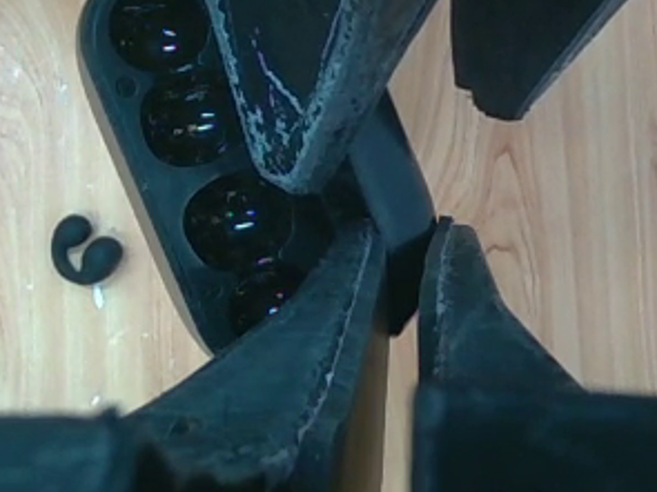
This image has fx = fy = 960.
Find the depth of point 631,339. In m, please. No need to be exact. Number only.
0.40
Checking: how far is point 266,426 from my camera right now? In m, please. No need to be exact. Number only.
0.08
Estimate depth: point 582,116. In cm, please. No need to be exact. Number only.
40
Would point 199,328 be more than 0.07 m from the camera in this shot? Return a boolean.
true
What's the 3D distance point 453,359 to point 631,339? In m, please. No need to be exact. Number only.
0.33
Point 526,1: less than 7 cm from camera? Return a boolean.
false
